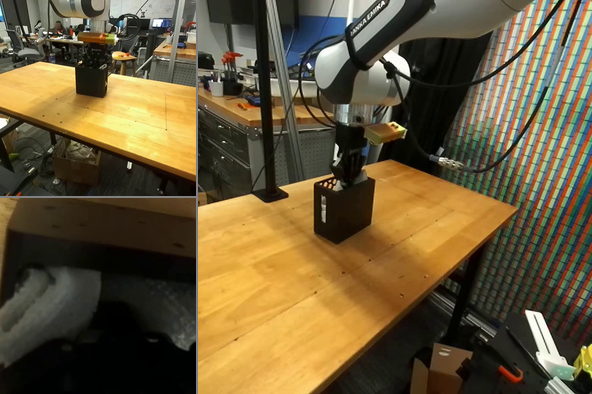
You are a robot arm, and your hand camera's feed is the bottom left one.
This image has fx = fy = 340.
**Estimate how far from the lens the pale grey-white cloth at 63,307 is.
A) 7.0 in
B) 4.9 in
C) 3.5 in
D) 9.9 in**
B

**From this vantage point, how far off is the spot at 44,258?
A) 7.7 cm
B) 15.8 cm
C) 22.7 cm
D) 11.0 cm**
D

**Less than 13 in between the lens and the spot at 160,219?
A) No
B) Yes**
B

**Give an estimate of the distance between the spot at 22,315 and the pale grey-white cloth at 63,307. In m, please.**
0.016 m

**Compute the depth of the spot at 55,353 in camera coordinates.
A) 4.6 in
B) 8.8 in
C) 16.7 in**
A

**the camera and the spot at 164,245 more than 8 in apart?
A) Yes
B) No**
B

